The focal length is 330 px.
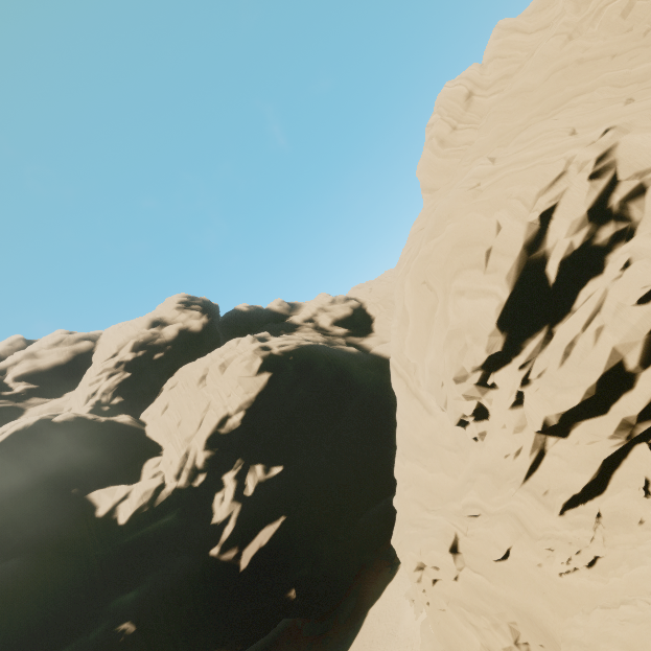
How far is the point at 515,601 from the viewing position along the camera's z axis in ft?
51.7

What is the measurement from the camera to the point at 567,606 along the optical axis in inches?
561

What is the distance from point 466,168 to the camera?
77.6 ft

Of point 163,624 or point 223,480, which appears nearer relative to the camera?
point 163,624

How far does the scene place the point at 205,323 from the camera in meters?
75.3

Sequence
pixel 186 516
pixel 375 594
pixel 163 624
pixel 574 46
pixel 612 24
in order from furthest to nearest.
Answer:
pixel 186 516, pixel 375 594, pixel 163 624, pixel 574 46, pixel 612 24

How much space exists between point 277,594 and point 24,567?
1120 inches

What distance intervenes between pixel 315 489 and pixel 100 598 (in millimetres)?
26264

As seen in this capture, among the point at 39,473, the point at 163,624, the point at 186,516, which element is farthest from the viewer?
the point at 39,473

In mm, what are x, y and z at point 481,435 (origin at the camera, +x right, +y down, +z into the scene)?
(8880, 6270, 19059)

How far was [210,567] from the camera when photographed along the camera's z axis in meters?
38.5

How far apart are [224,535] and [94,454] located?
26.0 m

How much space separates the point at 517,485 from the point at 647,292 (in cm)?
1035

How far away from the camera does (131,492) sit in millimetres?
44511

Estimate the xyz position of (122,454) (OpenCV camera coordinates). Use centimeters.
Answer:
(-3146, 1999, 5144)

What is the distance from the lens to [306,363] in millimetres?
58185

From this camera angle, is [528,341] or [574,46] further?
[574,46]

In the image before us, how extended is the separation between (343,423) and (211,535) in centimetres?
2467

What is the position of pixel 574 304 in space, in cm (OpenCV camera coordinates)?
(1089, -90, 1474)

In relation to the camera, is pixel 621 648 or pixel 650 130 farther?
pixel 650 130

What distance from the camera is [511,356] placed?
51.4ft

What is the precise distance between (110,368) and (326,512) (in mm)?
46354

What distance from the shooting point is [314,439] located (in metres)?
51.1
